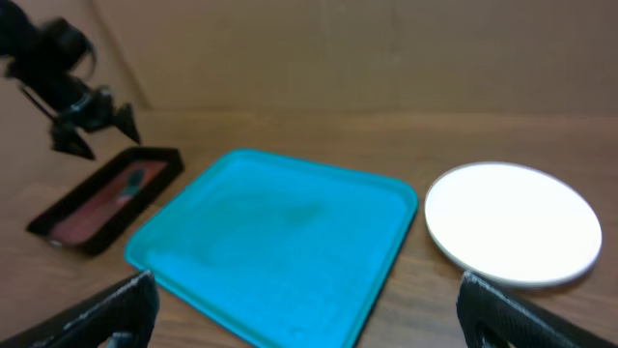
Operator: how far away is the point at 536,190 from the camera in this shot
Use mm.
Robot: It's 404mm away.
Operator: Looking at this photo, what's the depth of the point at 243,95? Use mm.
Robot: Looks like 850mm.
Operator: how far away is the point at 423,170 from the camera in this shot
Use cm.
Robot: About 51.9cm.
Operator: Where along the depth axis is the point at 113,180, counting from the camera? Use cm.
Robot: 71.7cm or so.
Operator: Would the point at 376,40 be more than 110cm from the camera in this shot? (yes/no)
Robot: No
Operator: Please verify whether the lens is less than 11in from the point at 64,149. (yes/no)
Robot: No
